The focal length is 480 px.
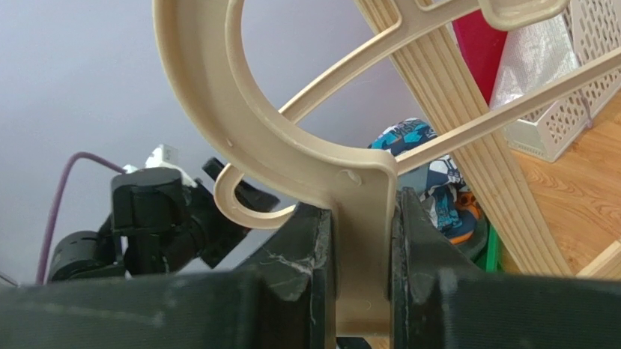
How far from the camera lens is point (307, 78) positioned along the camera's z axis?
900 mm

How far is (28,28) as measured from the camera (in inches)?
28.17

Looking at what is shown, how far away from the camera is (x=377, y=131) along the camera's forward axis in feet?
3.261

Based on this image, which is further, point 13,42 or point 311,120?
point 311,120

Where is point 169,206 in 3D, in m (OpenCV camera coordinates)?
(-0.140, 0.031, 0.513)

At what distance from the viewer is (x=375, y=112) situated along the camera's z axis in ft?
3.215

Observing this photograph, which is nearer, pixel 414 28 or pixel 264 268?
pixel 264 268

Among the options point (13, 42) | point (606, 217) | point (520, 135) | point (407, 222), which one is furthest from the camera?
point (520, 135)

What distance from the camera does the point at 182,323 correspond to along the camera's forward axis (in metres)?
0.035

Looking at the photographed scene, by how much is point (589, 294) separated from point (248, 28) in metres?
0.848

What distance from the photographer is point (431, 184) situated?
2.402ft

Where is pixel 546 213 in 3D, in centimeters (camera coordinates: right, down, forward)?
(36.4, 6.0, 71.1)

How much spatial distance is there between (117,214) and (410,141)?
0.404 m

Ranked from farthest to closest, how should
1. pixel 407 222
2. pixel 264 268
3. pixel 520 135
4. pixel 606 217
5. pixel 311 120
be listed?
pixel 311 120, pixel 520 135, pixel 606 217, pixel 407 222, pixel 264 268

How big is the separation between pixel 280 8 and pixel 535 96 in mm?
585

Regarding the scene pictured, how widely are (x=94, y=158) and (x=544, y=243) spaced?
2.205 feet

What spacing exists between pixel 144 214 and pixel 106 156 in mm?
353

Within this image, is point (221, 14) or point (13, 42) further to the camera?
point (13, 42)

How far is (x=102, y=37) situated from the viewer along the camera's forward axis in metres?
0.753

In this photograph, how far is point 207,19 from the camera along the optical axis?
0.326 feet

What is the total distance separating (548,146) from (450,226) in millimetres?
226

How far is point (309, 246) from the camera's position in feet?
0.318

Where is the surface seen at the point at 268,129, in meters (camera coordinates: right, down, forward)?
(-0.009, -0.010, 0.109)
